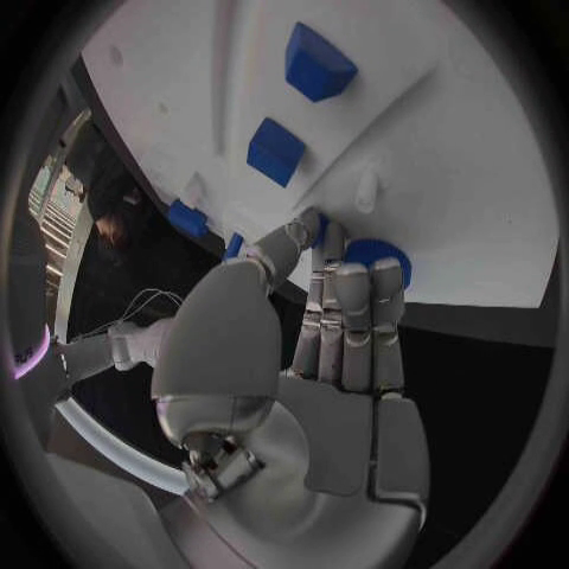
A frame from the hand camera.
**Question:** Depth check: which is nearer the camera, pixel <259, 192> or pixel <384, 193>?
**Answer:** Pixel <384, 193>

**Question:** Of pixel <171, 272> and pixel <269, 125>, which is a longer way from the camera?
**Answer:** Pixel <171, 272>

**Question:** Calculate the distance from pixel <414, 204> to pixel <359, 173>.
**Answer:** 3.3cm

**Question:** From the viewpoint of this shot, is pixel <359, 173> under 5cm away?
**Answer:** No

**Question:** Estimate how far from the lens pixel <414, 204> is.
**Answer:** 6.6cm

**Question:** Is pixel <221, 126> nearer than 5cm to the camera or not?
**Answer:** No

**Question:** Could you tell me how far apart pixel <384, 193> and pixel <221, 126> really are?
**Answer:** 10.0cm

